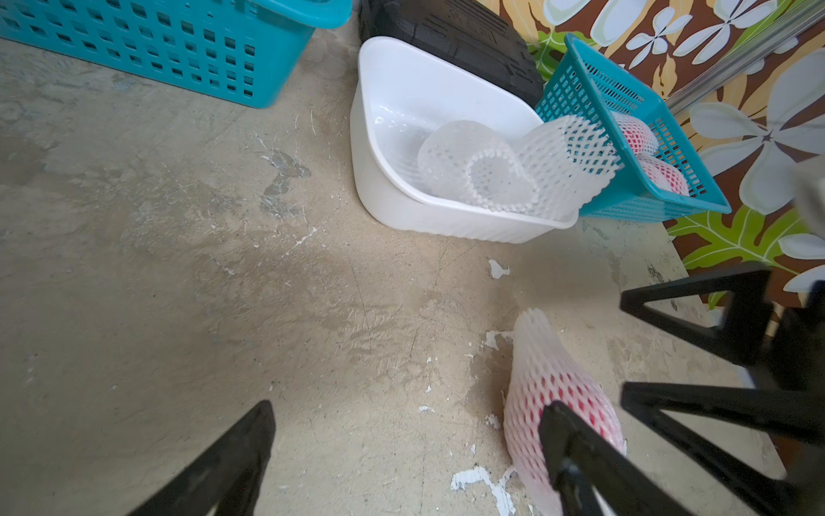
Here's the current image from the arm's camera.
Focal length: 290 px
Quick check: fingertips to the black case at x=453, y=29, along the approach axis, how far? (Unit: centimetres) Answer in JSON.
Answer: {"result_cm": 33.1}
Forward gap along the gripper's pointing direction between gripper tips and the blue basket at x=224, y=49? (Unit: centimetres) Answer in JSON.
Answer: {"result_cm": 15.5}
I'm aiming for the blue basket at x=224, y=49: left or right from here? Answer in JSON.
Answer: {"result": "left"}
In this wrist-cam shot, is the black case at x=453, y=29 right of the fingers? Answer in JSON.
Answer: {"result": true}
